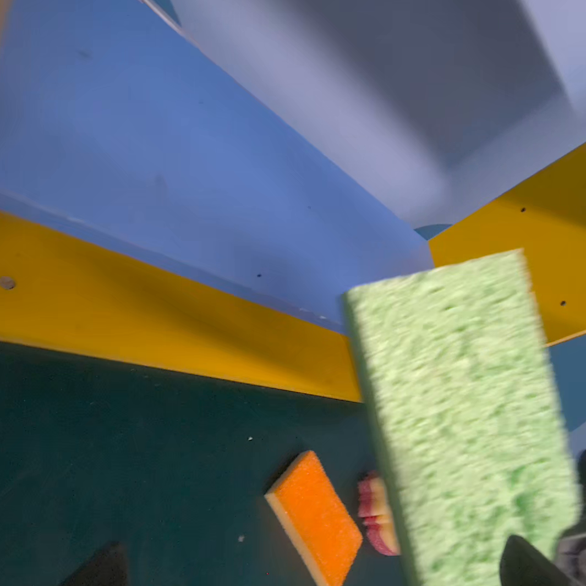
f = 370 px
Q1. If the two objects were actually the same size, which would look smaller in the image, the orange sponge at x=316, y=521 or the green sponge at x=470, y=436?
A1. the orange sponge

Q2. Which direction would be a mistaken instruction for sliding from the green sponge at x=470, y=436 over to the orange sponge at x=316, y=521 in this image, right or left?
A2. right

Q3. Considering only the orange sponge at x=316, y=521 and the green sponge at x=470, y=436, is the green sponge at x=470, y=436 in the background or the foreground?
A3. the foreground

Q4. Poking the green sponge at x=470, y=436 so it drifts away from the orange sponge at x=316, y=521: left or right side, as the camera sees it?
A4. left

